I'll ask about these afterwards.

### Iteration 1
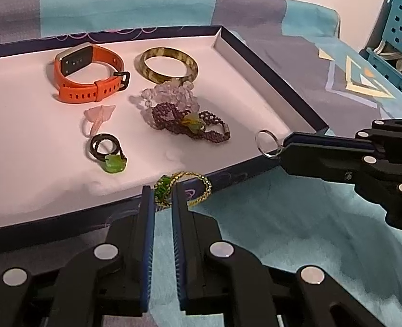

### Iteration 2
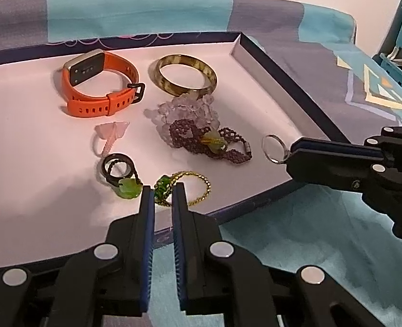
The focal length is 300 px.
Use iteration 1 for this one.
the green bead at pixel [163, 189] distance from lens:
0.134 meters
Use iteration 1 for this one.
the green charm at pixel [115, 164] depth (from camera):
0.198 meters
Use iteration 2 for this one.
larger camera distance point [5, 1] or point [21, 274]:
Point [5, 1]
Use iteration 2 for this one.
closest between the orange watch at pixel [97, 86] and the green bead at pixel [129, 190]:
The green bead
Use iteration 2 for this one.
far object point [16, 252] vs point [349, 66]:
Point [349, 66]
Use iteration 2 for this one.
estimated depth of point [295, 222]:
0.214 meters
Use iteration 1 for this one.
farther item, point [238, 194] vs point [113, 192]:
Point [238, 194]
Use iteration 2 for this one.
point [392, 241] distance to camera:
0.225 meters
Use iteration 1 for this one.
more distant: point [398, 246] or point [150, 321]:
Point [398, 246]
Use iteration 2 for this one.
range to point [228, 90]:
0.290 meters
